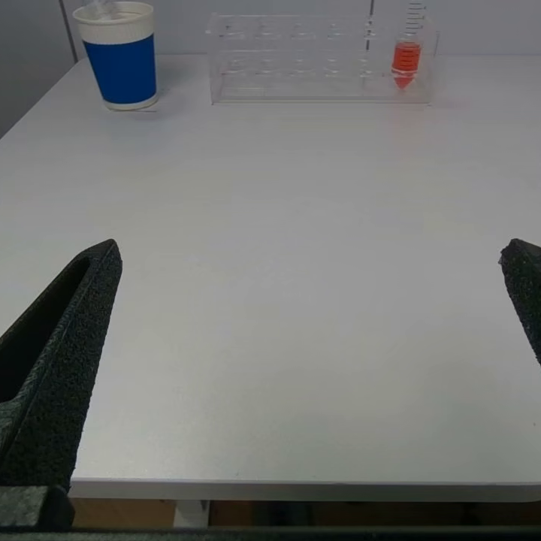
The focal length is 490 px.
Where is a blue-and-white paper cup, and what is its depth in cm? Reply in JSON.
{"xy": [117, 34], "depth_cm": 46.9}
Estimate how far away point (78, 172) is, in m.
0.422
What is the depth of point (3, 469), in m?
0.066
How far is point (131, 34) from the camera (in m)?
0.474
